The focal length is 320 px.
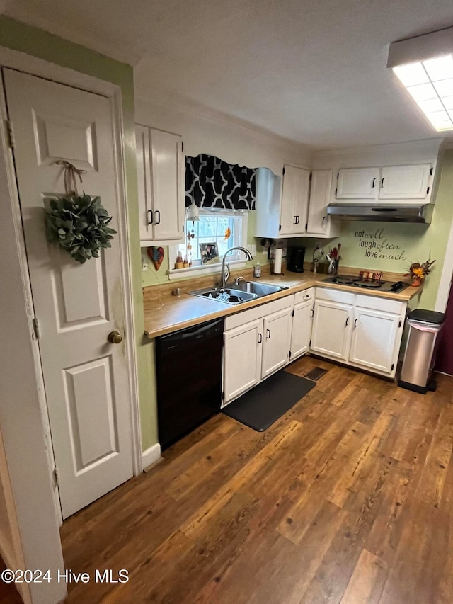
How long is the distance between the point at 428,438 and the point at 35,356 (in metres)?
2.70

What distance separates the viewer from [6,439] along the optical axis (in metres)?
1.15

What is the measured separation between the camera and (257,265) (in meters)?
3.59

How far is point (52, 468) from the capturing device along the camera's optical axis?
1610mm

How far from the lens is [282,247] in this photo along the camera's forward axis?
3.93m

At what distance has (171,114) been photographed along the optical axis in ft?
6.97

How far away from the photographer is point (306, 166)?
358cm

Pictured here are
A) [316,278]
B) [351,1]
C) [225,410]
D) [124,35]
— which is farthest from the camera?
[316,278]

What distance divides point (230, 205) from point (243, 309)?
1077 mm

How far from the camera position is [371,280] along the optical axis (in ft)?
11.8

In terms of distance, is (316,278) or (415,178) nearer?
(415,178)

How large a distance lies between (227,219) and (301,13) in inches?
84.4

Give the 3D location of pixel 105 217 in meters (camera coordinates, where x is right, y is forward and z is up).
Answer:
(-0.56, 1.50, 0.39)

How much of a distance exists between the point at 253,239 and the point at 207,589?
2910mm

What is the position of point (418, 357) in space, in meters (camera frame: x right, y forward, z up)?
(1.79, 3.01, -0.51)

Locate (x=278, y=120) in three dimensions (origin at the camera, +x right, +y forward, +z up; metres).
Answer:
(0.40, 2.47, 1.39)

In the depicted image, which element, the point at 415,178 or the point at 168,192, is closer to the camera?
the point at 168,192

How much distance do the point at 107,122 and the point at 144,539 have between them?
2059 millimetres

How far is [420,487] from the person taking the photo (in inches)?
79.1

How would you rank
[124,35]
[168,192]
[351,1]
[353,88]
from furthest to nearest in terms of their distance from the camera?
[168,192] → [353,88] → [124,35] → [351,1]

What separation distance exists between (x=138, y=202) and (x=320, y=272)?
2739 millimetres

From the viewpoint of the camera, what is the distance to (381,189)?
10.6ft

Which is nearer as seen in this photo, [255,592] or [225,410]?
[255,592]
